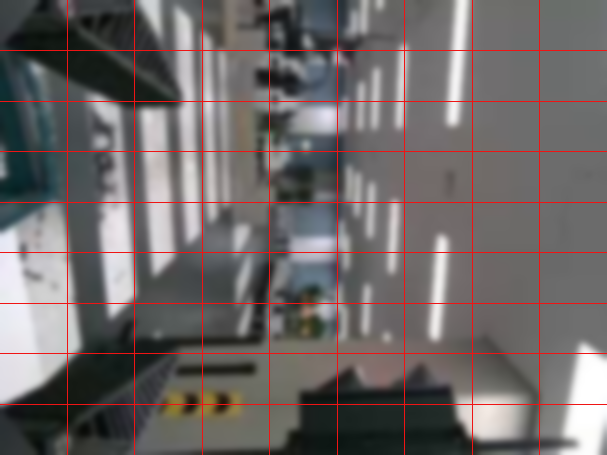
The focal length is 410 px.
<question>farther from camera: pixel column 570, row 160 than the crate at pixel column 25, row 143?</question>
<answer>yes</answer>
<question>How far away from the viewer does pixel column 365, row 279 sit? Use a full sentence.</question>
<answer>Along the camera's viewing axis, pixel column 365, row 279 is 30.3 feet out.</answer>
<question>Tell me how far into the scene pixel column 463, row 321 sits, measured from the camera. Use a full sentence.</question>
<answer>The distance between the lens and pixel column 463, row 321 is 12.3 feet.</answer>
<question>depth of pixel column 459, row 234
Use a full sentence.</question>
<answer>Along the camera's viewing axis, pixel column 459, row 234 is 12.8 feet out.</answer>
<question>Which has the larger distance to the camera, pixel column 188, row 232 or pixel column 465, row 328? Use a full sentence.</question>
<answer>As for pixel column 188, row 232 and pixel column 465, row 328, the farther away is pixel column 188, row 232.</answer>
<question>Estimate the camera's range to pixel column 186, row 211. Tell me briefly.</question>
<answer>The depth of pixel column 186, row 211 is 13.7 feet.</answer>
